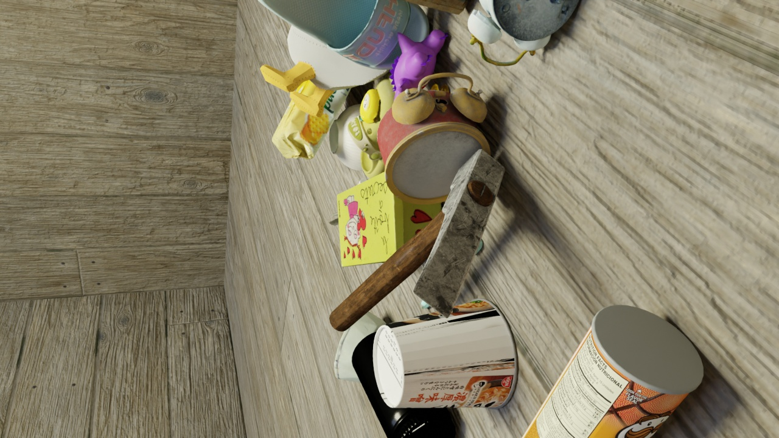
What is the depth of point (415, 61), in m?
0.682
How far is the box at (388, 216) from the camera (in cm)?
80.2
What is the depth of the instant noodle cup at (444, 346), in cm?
61.4
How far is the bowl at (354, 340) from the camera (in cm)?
88.1
